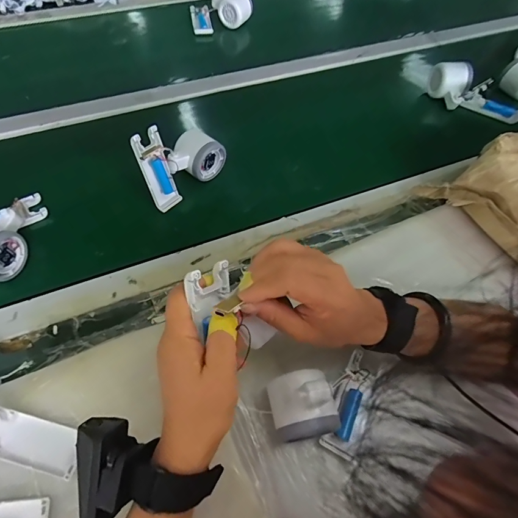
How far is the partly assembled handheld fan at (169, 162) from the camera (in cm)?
48.6
